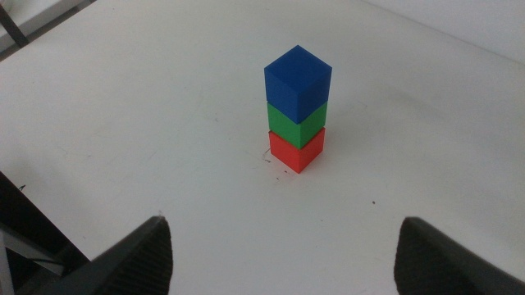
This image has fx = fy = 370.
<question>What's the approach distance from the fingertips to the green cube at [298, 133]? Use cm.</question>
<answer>29.4 cm forward.</answer>
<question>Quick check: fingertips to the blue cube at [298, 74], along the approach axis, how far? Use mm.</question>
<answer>265 mm ahead.</answer>
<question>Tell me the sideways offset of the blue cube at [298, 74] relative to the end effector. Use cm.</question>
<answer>For the blue cube at [298, 74]: 2.8 cm right.</answer>
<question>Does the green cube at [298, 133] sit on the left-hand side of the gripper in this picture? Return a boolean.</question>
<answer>false</answer>
